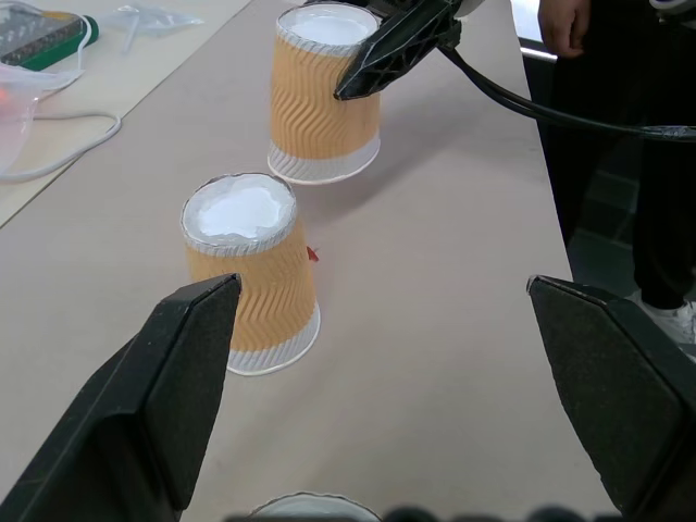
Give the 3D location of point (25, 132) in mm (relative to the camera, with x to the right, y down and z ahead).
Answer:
(-297, -120, 389)

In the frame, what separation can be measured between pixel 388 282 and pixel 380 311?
25 mm

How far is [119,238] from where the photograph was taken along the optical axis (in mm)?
298

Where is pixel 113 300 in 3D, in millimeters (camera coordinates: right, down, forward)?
(-144, 24, 261)

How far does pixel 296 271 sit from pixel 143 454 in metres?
0.149

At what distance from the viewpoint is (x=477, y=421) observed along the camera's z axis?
0.698 ft

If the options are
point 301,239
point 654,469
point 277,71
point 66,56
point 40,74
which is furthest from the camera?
point 66,56

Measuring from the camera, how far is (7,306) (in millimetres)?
257

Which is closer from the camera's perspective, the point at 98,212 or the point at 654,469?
the point at 654,469

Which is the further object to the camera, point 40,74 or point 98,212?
point 40,74

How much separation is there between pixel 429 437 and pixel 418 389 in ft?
0.083

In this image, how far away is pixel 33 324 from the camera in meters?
0.248

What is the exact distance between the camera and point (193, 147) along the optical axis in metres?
0.380

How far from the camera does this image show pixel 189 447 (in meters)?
0.071

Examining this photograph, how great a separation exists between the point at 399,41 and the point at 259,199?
4.80 inches

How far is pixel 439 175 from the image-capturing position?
35.4cm

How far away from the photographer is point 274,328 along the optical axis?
0.701ft

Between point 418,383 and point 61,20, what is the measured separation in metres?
0.611

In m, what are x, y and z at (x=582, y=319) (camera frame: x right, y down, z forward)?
(0.044, 0.011, 0.080)

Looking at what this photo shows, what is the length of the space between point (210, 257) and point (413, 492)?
137 mm

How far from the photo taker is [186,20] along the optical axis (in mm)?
589

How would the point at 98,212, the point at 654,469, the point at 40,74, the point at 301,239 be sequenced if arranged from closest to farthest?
the point at 654,469 < the point at 301,239 < the point at 98,212 < the point at 40,74

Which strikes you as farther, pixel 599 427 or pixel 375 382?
pixel 375 382
